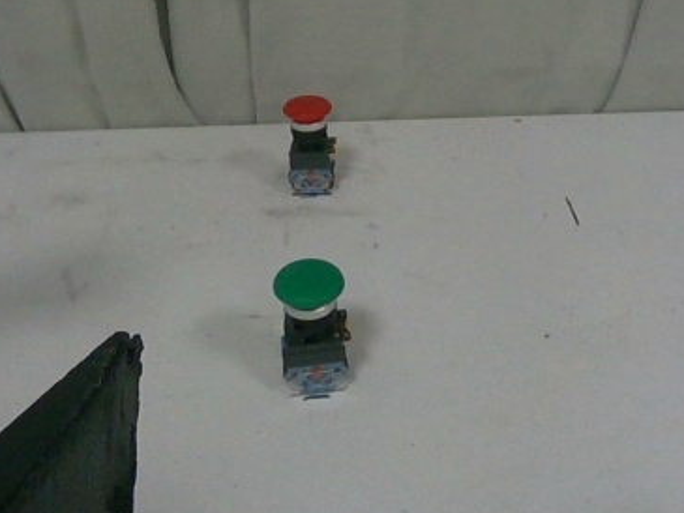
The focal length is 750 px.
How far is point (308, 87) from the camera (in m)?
0.68
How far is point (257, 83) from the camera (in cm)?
67.8
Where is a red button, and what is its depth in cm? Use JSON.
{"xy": [306, 111], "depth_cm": 57.6}
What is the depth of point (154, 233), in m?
0.57
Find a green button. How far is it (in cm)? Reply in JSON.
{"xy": [310, 285], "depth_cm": 39.2}
